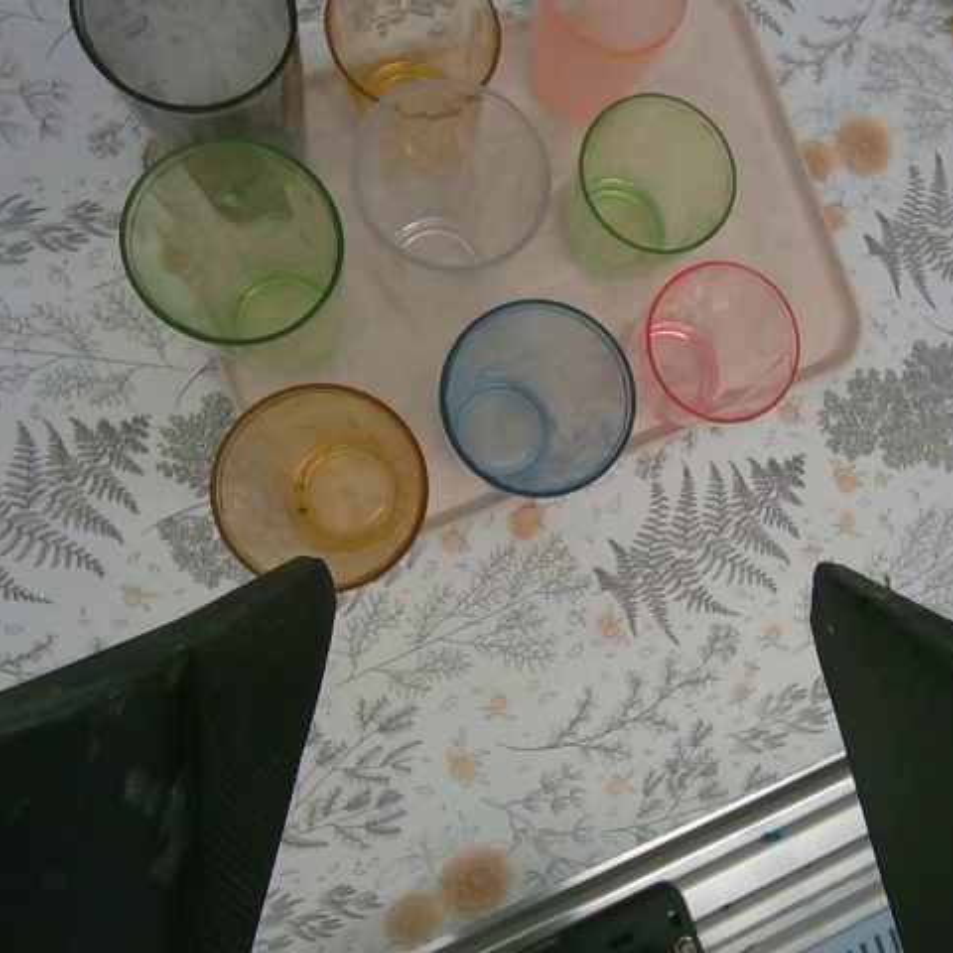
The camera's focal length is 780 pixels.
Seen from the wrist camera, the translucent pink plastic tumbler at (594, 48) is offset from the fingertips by 1.1 centimetres right.
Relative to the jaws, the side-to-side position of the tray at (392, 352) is 10.3 centimetres left.
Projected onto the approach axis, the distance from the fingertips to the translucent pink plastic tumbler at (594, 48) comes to 32.7 centimetres.
